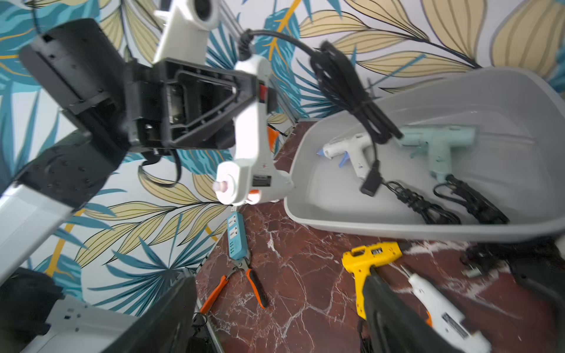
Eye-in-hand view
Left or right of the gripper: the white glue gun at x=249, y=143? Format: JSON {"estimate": "left"}
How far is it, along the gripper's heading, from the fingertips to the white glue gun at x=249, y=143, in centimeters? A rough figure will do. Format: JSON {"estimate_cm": 9}
